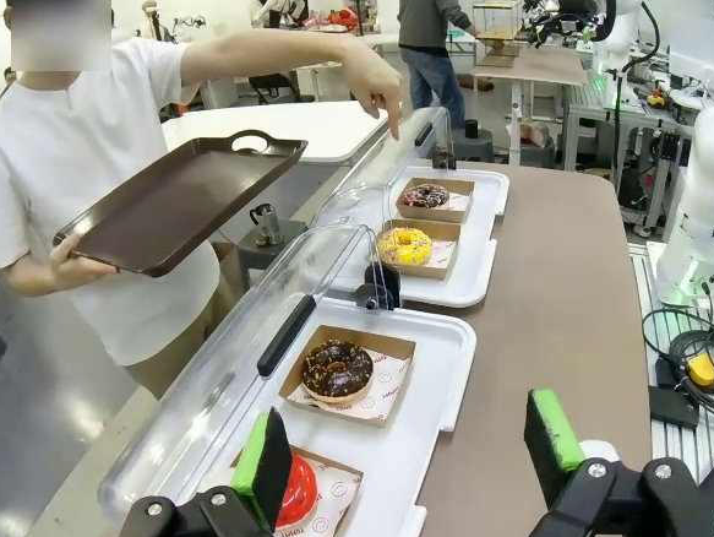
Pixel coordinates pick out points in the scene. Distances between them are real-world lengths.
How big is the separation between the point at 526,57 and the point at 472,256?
2.002 m

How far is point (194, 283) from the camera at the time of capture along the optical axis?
79.9 centimetres

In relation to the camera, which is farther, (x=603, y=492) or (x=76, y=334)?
(x=76, y=334)

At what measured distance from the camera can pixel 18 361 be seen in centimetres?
192.0

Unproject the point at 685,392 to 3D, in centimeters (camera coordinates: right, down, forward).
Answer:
(57.0, 21.2, 60.1)

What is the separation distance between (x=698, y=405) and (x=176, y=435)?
30.56 inches

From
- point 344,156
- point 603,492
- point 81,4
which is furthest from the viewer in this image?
point 344,156

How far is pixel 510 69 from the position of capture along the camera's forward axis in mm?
1935

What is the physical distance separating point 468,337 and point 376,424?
0.570 ft

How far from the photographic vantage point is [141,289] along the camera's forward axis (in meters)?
0.691

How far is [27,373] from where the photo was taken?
6.039ft

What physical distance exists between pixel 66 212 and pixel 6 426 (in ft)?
5.982

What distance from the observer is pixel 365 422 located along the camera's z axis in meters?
0.502

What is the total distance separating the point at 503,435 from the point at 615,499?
1.433 ft

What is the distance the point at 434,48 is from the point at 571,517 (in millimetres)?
2503

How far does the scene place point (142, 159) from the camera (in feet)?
2.157

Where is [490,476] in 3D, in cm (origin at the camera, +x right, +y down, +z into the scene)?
(14.7, 22.9, 44.0)

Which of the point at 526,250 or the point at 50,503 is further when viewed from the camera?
the point at 50,503

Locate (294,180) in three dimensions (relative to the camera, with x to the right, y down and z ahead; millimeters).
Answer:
(-404, -566, 2819)

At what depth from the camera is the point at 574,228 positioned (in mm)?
800

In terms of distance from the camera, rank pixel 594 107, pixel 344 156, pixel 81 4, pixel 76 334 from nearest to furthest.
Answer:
pixel 81 4 → pixel 344 156 → pixel 594 107 → pixel 76 334

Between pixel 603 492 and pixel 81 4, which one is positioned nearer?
pixel 603 492

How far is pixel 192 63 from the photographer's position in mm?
635
